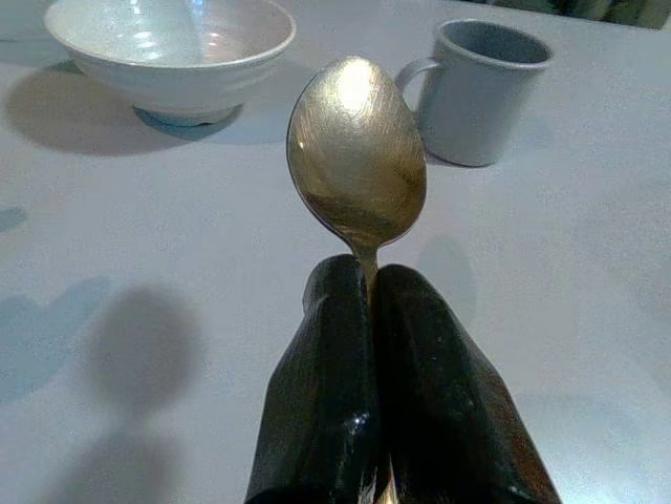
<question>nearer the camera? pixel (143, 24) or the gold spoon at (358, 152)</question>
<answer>the gold spoon at (358, 152)</answer>
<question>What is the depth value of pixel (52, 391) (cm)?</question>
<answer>16.8 cm</answer>
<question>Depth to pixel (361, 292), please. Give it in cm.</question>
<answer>7.9 cm</answer>
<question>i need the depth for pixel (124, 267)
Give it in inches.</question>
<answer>8.4 in</answer>
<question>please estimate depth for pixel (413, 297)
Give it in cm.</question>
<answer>7.7 cm</answer>
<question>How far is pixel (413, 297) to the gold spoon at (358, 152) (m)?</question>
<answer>0.053 m</answer>
